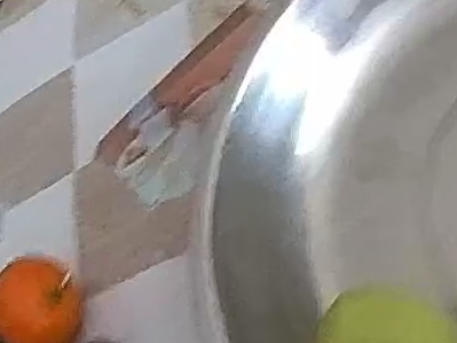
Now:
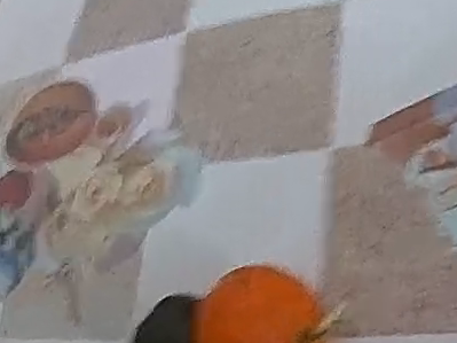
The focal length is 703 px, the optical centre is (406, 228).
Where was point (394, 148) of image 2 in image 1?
[109, 155]
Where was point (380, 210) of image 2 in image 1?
[105, 200]
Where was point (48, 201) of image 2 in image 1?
out of view
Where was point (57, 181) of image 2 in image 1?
out of view
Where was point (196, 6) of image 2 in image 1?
out of view
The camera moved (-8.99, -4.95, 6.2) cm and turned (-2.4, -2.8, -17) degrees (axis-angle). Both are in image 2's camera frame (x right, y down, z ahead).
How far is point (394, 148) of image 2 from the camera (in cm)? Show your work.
Same point in image 1: (109, 155)
Lens distortion: too large to triangulate
Depth by eye ≈ 21.2 cm
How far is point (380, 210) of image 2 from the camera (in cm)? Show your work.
Same point in image 1: (105, 200)
Lens distortion: too large to triangulate
Depth by eye ≈ 20.4 cm
